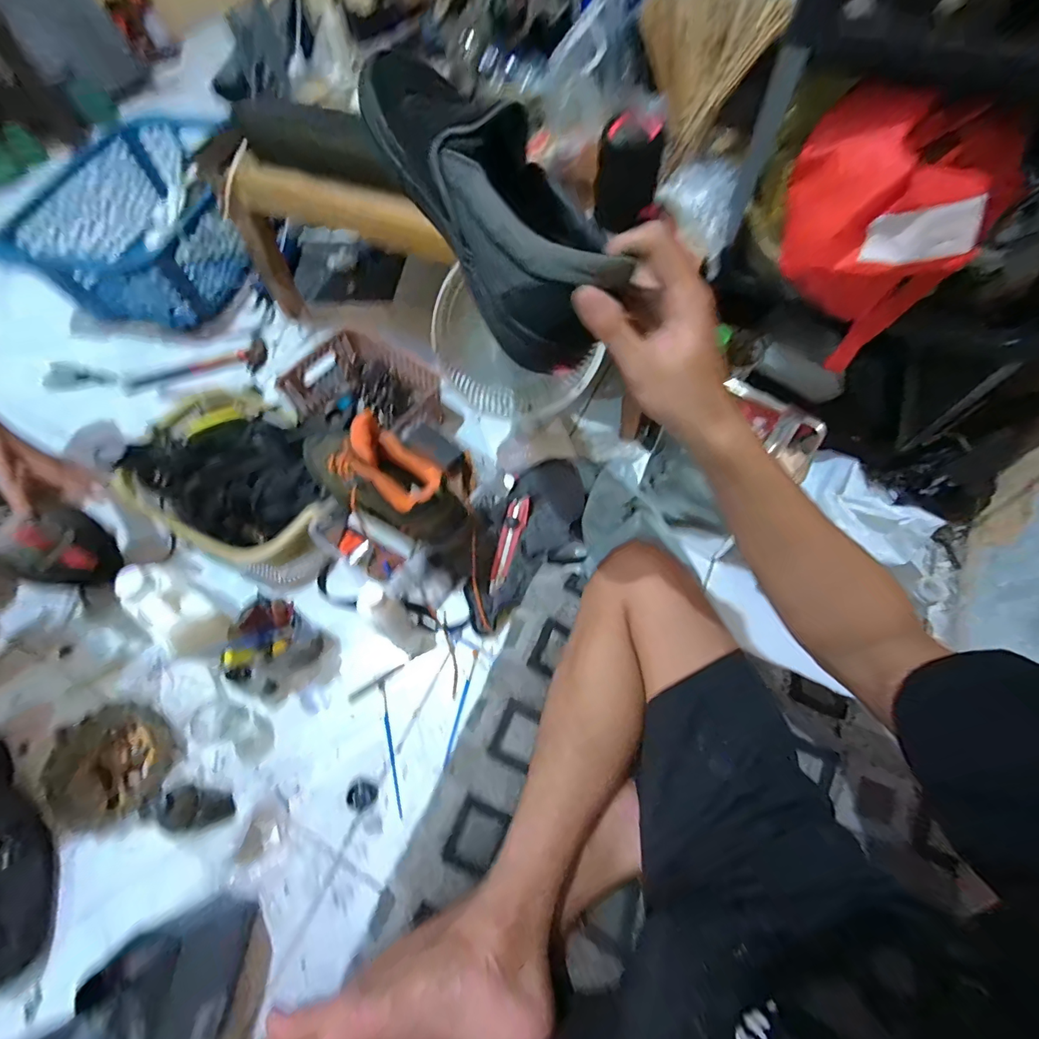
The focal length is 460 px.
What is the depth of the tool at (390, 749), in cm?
61.7
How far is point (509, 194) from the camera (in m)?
0.279
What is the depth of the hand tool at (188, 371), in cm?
91.0
